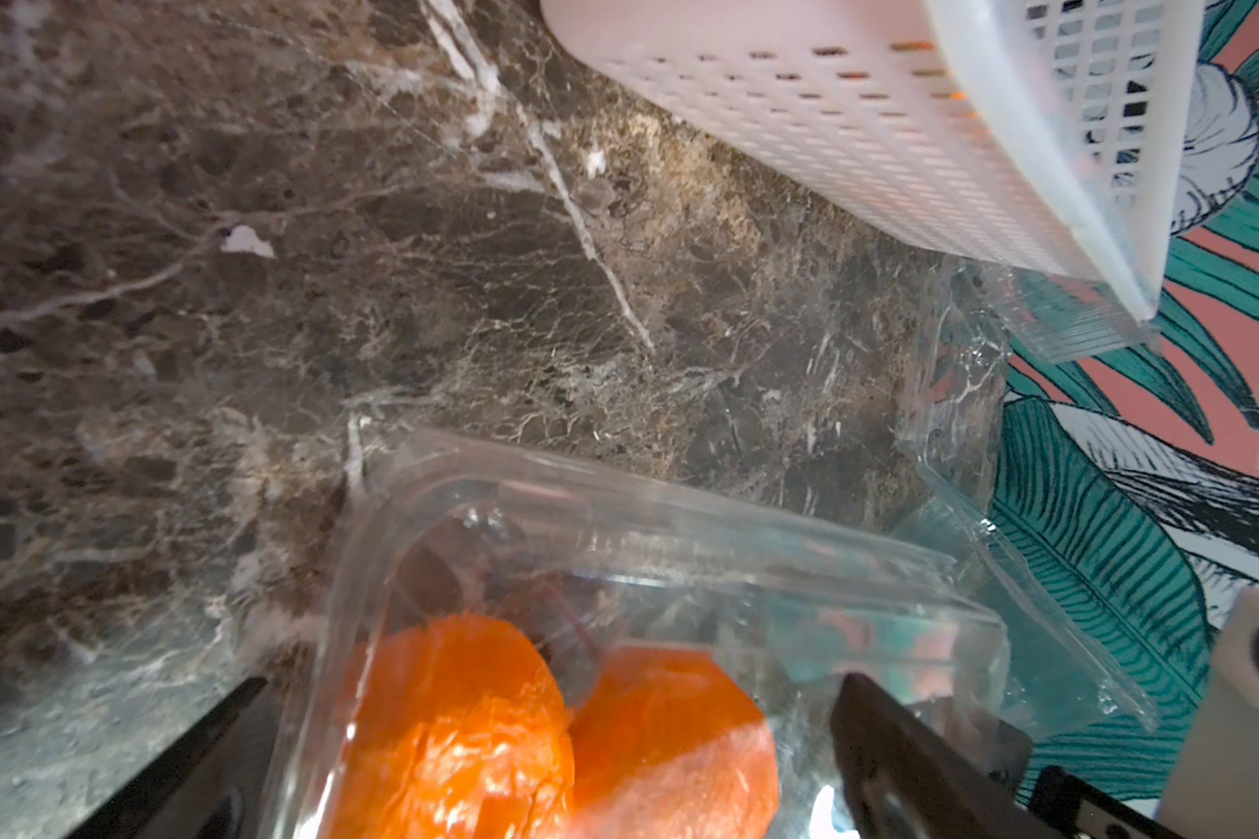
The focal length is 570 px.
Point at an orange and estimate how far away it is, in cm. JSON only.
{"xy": [457, 762], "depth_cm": 10.7}
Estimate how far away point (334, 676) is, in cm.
13.3
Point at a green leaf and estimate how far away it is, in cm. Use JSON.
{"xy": [1214, 276], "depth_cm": 48.7}
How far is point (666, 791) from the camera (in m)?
0.13
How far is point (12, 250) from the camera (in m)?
0.09
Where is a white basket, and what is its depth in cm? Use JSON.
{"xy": [827, 27], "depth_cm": 9.4}
